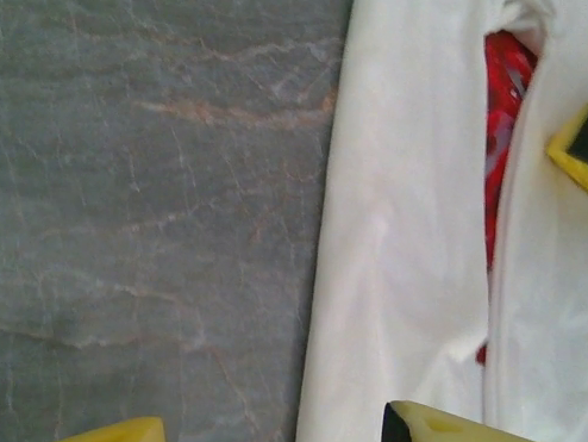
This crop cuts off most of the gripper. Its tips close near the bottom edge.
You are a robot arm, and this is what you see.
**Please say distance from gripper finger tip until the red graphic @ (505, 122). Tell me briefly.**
Distance from the fingertips to the red graphic @ (505, 122): 10.9 inches.

